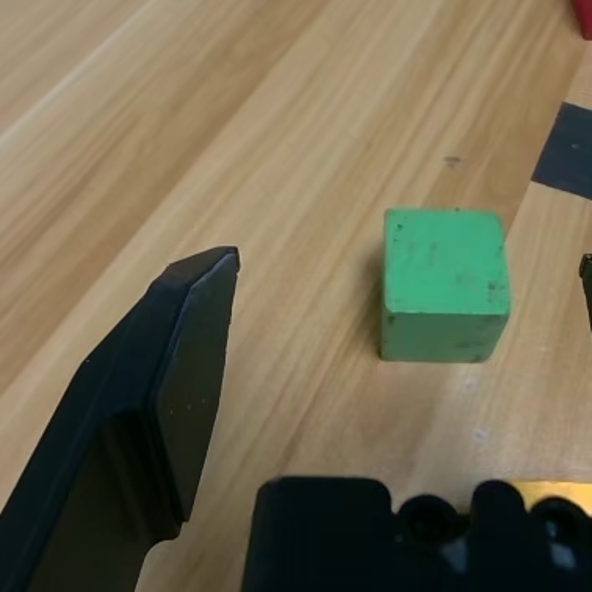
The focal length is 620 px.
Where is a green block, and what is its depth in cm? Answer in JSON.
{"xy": [448, 299], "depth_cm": 19.1}
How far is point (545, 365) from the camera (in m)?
0.22
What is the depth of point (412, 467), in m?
0.20
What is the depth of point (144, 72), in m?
0.31
